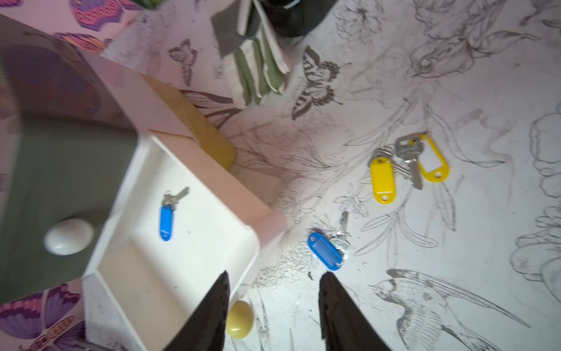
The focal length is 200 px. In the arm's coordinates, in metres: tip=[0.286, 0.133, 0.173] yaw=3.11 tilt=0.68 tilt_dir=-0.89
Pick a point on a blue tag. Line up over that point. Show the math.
Blue tag: pixel (166, 213)
Spot straight below the gripper: (340, 221)
Error right in the picture ≈ -0.209 m
Error up in the picture ≈ 0.003 m
Picture right, in the arm's axes = (cos(yaw), sin(yaw)) = (cos(3.11), sin(3.11)) = (-1.000, 0.032)
Picture up, in the arm's axes = (-sin(yaw), cos(yaw)) = (-0.032, -1.000)
Move = error right × picture right + error up × picture up = -0.209 × (-1.000, 0.032) + 0.003 × (-0.032, -1.000) = (0.209, -0.010) m
Goal = tip + move = (0.286, 0.133) + (0.209, -0.010) = (0.495, 0.123) m
Distance to move = √(0.209² + (-0.010)²) = 0.209 m
Lined up already (within 0.02 m)? 0.209 ≥ 0.02, so no
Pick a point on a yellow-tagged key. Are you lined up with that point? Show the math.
Yellow-tagged key: pixel (380, 166)
Spot straight below the gripper: (340, 221)
Error right in the picture ≈ 0.045 m
Error up in the picture ≈ 0.062 m
Picture right, in the arm's axes = (cos(yaw), sin(yaw)) = (cos(3.11), sin(3.11)) = (-1.000, 0.032)
Picture up, in the arm's axes = (-sin(yaw), cos(yaw)) = (-0.032, -1.000)
Move = error right × picture right + error up × picture up = 0.045 × (-1.000, 0.032) + 0.062 × (-0.032, -1.000) = (-0.047, -0.061) m
Goal = tip + move = (0.286, 0.133) + (-0.047, -0.061) = (0.239, 0.072) m
Distance to move = √((-0.047)² + (-0.061)²) = 0.077 m
Lined up (within 0.02 m)? 0.077 ≥ 0.02, so no
